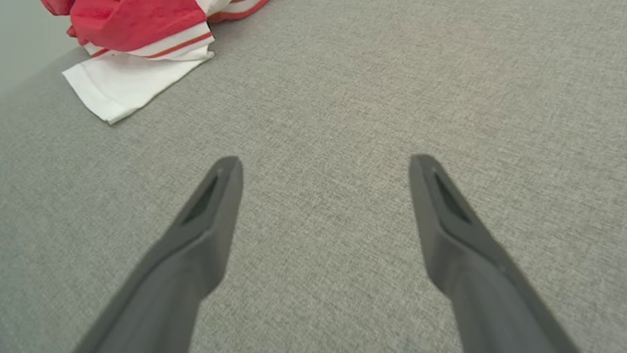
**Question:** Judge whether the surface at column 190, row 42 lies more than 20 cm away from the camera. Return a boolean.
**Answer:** true

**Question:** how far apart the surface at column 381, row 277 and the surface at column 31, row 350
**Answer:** Around 18.7 cm, point to point.

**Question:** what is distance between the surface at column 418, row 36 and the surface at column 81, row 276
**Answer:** About 26.0 cm apart.

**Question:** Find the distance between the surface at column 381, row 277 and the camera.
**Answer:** It's roughly 18.4 cm from the lens.

